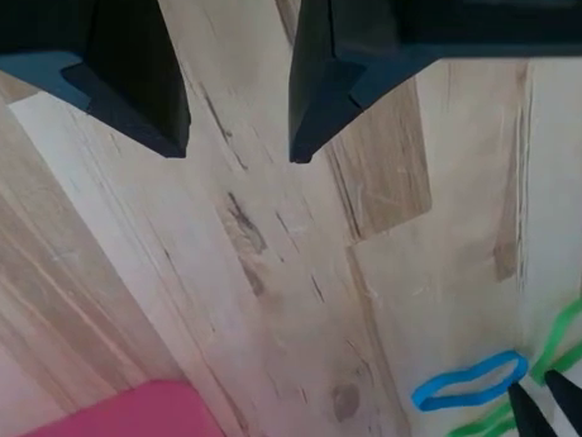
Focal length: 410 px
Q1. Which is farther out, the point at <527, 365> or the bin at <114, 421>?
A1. point at <527, 365>

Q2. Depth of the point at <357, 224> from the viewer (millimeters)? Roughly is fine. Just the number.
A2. 178

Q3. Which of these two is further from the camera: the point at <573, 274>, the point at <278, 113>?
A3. point at <573, 274>

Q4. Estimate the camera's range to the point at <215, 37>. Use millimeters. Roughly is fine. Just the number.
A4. 127

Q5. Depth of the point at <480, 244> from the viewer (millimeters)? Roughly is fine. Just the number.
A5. 207

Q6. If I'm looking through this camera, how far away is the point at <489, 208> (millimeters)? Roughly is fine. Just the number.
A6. 197

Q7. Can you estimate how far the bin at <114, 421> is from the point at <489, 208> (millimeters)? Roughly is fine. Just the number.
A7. 201

